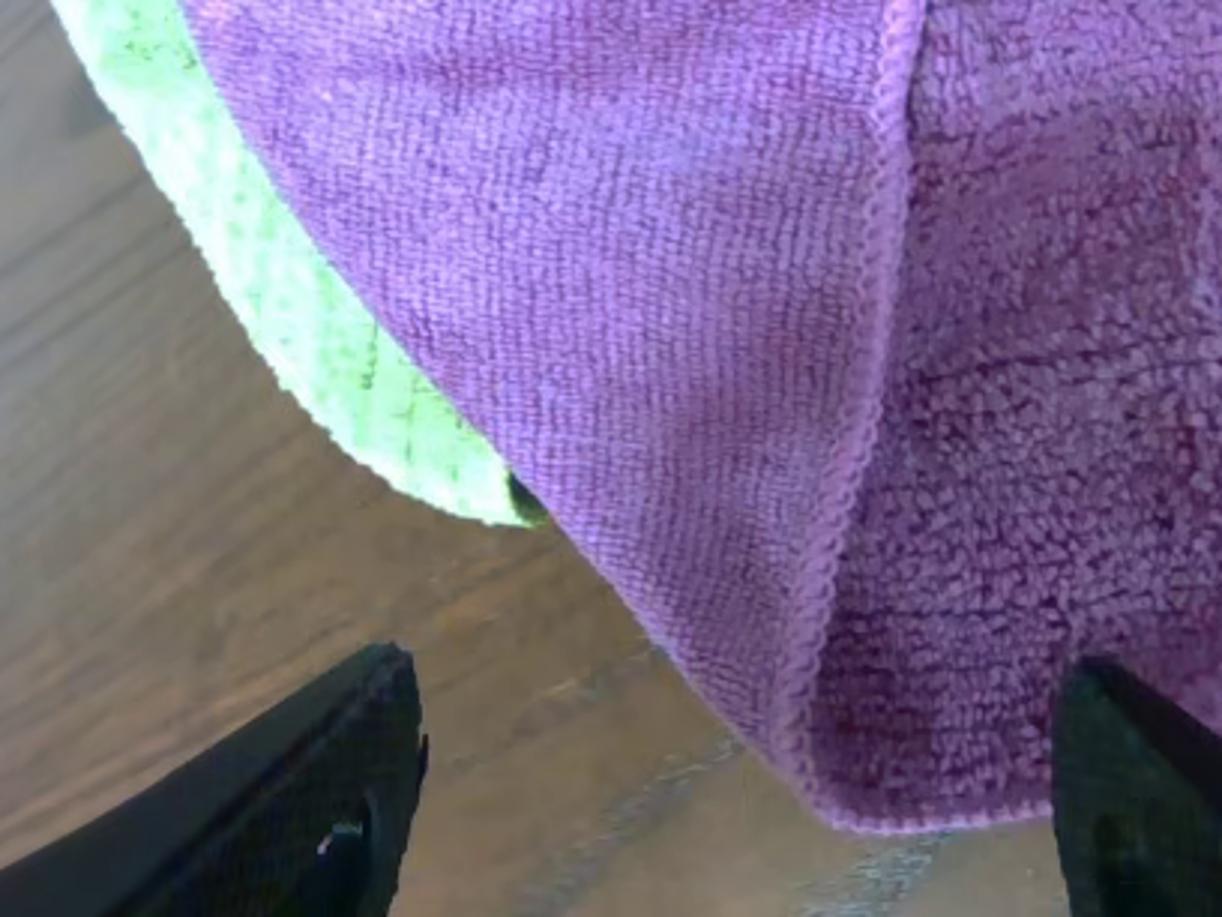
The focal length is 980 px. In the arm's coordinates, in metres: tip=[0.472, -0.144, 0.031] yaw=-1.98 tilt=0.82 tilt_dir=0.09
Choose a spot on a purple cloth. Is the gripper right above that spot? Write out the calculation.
Purple cloth: at (744, 121)
Where the gripper would land: (818, 716)
Error right in the image ~ 0.000 m
Error up in the image ~ 0.069 m
Image right, in the arm's axes = (cos(yaw), sin(yaw)) = (cos(-1.98), sin(-1.98)) = (-0.398, -0.917)
Image up, in the arm's axes = (-sin(yaw), cos(yaw)) = (0.917, -0.398)
Move = error right * image right + error up * image up = 0.000 * (-0.398, -0.917) + 0.069 * (0.917, -0.398) = (0.063, -0.027) m
Target = tip + move = (0.472, -0.144) + (0.063, -0.027) = (0.535, -0.171) m
Length of the move = sqrt(0.063**2 + (-0.027)**2) = 0.069 m
Lined up (within 0.02 m)? 0.069 >= 0.02, so no
